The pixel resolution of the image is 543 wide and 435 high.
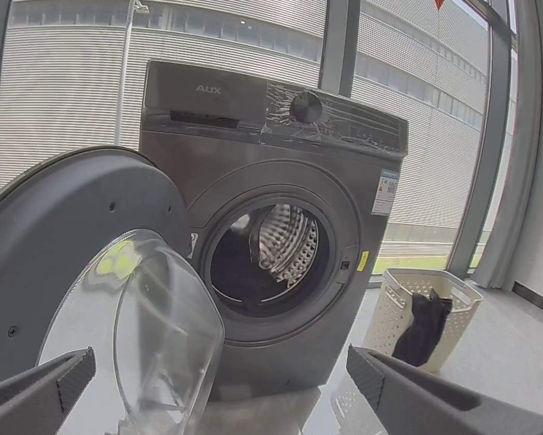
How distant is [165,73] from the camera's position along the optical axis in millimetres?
388

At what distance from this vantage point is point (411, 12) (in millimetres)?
1233

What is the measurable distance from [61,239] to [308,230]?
520 millimetres

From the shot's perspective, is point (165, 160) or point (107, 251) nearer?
point (107, 251)

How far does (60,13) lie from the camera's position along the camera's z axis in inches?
27.14

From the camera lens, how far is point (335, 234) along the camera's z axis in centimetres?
62.7

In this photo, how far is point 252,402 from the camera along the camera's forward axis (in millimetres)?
713

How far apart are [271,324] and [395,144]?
512 mm

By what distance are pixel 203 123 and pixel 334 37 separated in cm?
97.2

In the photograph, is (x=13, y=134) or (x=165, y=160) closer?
(x=165, y=160)

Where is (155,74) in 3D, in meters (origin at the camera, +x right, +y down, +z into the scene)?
(-0.183, -0.238, 0.381)

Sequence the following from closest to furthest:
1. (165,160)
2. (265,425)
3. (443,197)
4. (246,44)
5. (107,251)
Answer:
1. (107,251)
2. (165,160)
3. (265,425)
4. (246,44)
5. (443,197)

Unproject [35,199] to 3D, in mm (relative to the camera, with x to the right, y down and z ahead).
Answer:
(-147, -12, 129)

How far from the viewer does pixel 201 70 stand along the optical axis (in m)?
0.410

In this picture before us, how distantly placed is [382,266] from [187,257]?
61.12 inches

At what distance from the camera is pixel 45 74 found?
73.8 centimetres

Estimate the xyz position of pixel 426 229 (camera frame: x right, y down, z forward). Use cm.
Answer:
(106.2, 7.8, 176.7)

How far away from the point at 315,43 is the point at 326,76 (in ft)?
0.576

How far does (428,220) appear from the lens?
1747 millimetres

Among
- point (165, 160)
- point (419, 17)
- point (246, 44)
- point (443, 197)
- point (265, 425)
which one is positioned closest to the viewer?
point (165, 160)

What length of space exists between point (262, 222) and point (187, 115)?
27.9 cm

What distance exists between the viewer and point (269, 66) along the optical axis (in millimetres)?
1070
